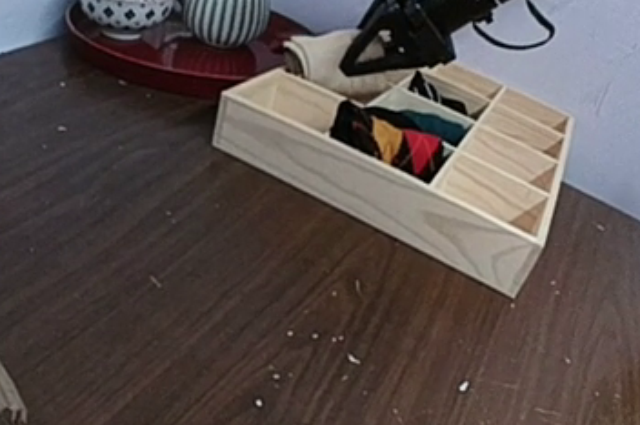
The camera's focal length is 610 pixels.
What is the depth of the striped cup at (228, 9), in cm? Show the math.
True size ≈ 9.9 cm
Opposite edges: (182, 9), (270, 9)
Size in pixels = 270 - 182 = 88 px
Distance from the camera = focal length × true size / size in pixels = 610 × 9.9 / 88 = 68.6 cm
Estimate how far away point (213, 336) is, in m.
0.330
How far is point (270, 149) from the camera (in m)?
0.477
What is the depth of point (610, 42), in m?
0.608
